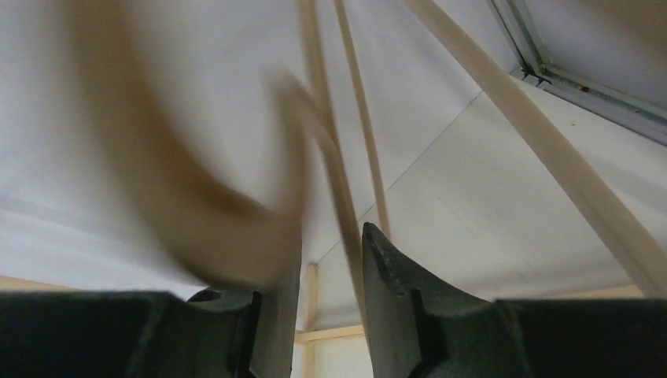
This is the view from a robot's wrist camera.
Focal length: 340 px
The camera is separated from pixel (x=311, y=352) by 61 centimeters.
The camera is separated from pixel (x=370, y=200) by 64 centimeters.
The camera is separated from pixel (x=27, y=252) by 46 centimeters.
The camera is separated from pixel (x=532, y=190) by 46 centimeters.
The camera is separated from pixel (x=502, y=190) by 49 centimeters.
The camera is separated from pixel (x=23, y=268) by 47 centimeters.
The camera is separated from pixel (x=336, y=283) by 63 centimeters.
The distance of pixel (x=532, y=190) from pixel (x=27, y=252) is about 70 centimeters.
